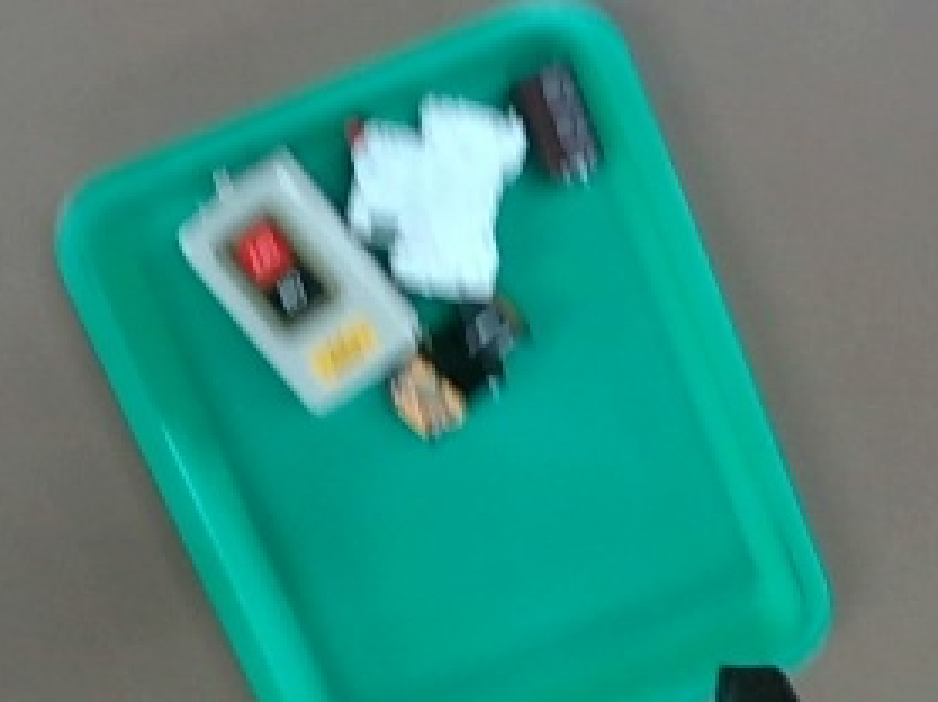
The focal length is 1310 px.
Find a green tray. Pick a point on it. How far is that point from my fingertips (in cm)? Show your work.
Where the fingertips would meet: at (336, 698), depth ≈ 16.4 cm
Green tray: at (470, 609), depth ≈ 62.3 cm
Ahead = object depth - fingertip depth = 62.3 - 16.4 = 45.9 cm
Right of the fingertips ≈ 3.5 cm
Down from the fingertips ≈ 13.1 cm
Distance = √(ahead² + right² + down²) = √(45.9² + 3.5² + 13.1²) = 47.9 cm
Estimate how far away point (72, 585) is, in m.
0.621
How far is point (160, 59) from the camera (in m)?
0.581
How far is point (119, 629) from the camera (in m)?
0.625
